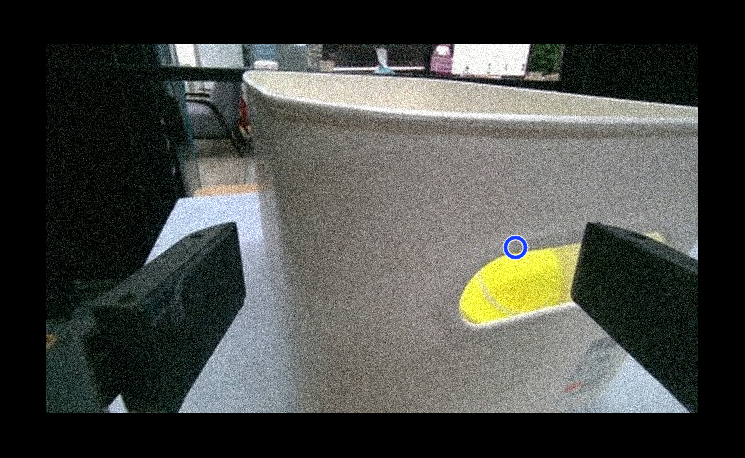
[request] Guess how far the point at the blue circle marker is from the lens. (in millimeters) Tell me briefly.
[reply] Roughly 88 mm from the viewpoint.
